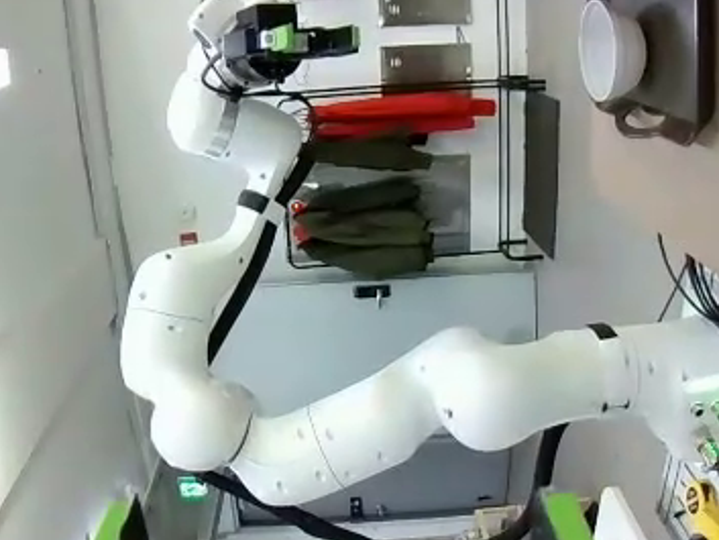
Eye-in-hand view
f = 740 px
Q1. Give me the depth of the spot at <80, 477>. [m] Answer in a sentence.
A1. It's about 3.86 metres away.

Q2. Estimate how far the spot at <371, 21> lies from the spot at <471, 19> in the physical scene. [m] Tell me briefly.
A2. Somewhere around 0.59 metres.

Q3. Which is further off, the spot at <447, 479> or the spot at <371, 21>? Answer in a sentence.
A3. I think the spot at <447, 479>.

